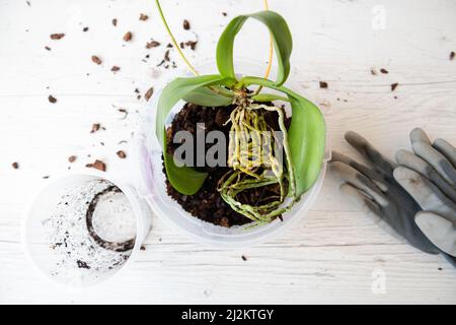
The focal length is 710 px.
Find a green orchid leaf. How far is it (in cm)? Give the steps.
Position in the image: (301, 135)
Endpoints: (283, 86), (316, 179)
Apparent size = sqrt((316 - 283)^2 + (179 - 86)^2) = 99 px
True size: about 9.3 cm
Depth = focal length * true size / apparent size = 710 * 9.3 / 99 = 66.7 cm
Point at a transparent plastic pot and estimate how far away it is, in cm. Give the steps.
Position in the image: (174, 209)
Endpoints: (146, 108), (263, 240)
Apparent size = sqrt((263 - 146)^2 + (240 - 108)^2) = 176 px
True size: about 19.2 cm
Depth = focal length * true size / apparent size = 710 * 19.2 / 176 = 77.5 cm
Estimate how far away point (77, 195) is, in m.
0.803
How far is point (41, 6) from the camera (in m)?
0.842
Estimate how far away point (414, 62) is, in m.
0.843
